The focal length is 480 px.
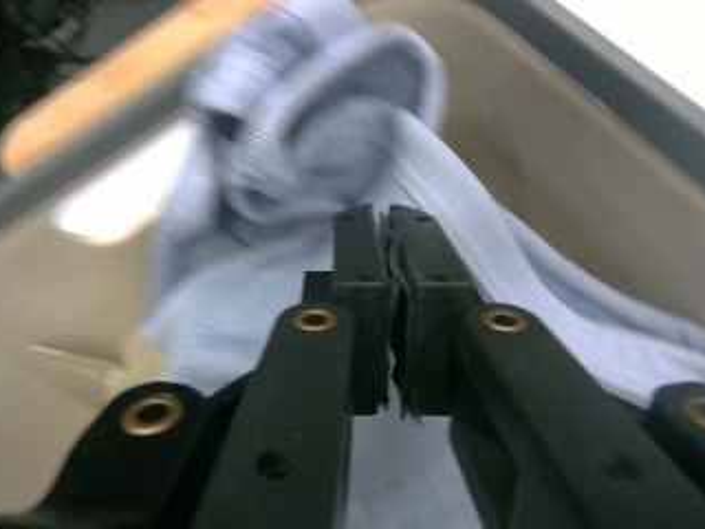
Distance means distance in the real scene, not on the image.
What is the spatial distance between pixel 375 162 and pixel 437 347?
0.204ft

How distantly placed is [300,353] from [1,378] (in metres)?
0.134

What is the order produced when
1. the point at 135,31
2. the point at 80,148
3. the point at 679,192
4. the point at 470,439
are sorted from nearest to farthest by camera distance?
1. the point at 470,439
2. the point at 679,192
3. the point at 80,148
4. the point at 135,31

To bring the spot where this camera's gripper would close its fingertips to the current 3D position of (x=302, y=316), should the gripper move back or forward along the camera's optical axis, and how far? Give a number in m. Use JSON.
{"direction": "back", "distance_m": 0.034}

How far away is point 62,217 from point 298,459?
0.125m

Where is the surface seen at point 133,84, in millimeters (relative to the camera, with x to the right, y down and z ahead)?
(-133, -109, 286)

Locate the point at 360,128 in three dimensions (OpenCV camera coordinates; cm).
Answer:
(0.2, -3.5, 12.4)

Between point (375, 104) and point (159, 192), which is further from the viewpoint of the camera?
point (159, 192)

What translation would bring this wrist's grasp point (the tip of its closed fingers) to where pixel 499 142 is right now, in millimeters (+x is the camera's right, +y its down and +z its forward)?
(39, -41, 43)

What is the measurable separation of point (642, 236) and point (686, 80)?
11.6 centimetres

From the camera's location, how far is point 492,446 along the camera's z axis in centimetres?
7.3

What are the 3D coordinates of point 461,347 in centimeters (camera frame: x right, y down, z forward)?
(1.7, 1.3, 7.6)

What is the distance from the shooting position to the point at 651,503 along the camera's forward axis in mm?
47

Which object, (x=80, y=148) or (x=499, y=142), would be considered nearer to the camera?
(x=80, y=148)

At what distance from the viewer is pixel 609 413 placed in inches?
2.27

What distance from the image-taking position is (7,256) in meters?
0.139

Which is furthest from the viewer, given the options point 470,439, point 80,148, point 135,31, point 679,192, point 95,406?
point 135,31

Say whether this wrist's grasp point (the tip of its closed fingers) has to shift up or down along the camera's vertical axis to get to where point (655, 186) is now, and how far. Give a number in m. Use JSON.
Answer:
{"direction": "up", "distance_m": 0.020}

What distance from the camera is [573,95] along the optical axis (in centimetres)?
11.6

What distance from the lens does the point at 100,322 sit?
176mm

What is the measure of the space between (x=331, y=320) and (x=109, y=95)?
28.0 centimetres

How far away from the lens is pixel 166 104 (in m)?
0.134

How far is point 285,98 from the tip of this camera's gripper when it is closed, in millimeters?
51

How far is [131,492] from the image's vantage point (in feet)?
0.166

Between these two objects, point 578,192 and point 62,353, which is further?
point 62,353

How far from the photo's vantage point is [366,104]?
0.397 feet

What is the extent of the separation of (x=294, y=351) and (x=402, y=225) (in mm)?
44
